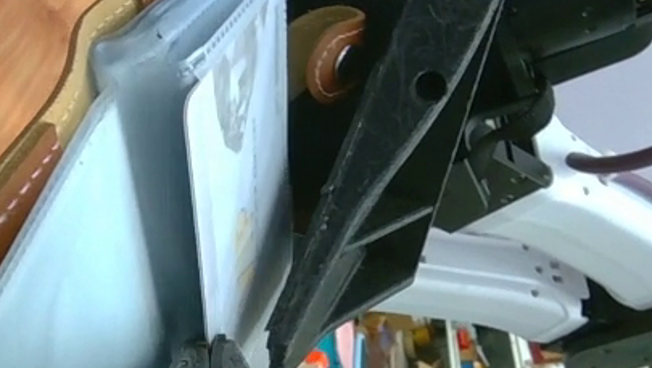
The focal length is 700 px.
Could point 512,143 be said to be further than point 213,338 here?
Yes

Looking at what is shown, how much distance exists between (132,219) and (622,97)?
0.705 meters

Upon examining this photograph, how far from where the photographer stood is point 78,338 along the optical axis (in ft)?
0.330

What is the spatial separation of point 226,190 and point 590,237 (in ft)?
1.063

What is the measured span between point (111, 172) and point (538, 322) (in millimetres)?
430

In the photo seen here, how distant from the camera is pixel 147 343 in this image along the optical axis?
12.5cm

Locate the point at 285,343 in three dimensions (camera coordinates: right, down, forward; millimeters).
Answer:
(-9, 37, 158)

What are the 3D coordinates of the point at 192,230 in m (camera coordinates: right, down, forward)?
(-0.025, 0.009, 0.129)

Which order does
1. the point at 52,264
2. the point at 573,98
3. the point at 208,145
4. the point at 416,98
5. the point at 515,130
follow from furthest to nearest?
the point at 573,98, the point at 515,130, the point at 416,98, the point at 208,145, the point at 52,264

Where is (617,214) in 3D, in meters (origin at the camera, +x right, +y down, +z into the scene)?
(0.154, 0.018, 0.401)

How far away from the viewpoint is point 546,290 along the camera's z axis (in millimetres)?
484

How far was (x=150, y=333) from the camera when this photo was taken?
126 mm

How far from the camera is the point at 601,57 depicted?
11.54 inches

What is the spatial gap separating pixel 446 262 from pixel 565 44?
21.2cm

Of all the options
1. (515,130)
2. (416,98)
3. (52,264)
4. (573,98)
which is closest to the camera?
(52,264)

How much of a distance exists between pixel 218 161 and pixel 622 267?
0.372m

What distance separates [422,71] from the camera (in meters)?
0.181

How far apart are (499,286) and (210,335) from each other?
36.5 centimetres

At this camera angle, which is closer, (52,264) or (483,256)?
(52,264)

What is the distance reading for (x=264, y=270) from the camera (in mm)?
167

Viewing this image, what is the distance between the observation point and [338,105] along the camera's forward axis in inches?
7.48

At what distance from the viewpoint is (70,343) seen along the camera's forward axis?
0.099 meters

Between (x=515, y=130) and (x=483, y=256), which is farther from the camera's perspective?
(x=483, y=256)
